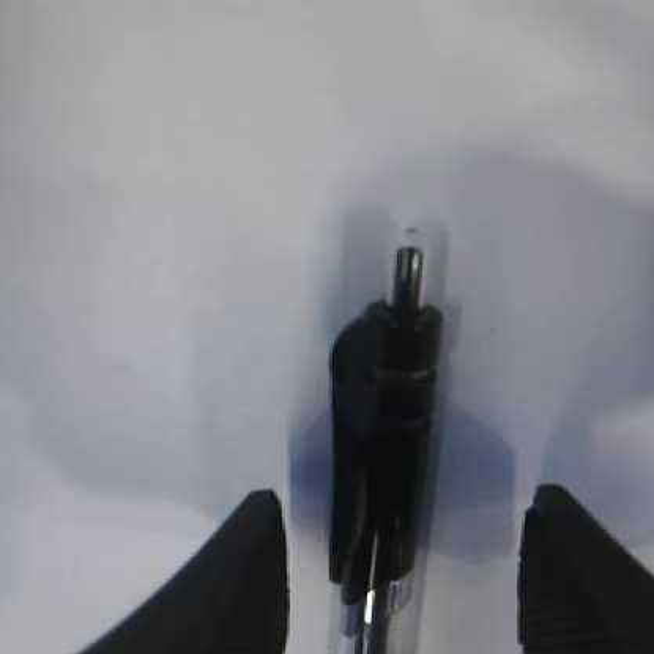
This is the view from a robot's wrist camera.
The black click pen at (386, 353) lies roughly 2.8 cm from the fingertips.
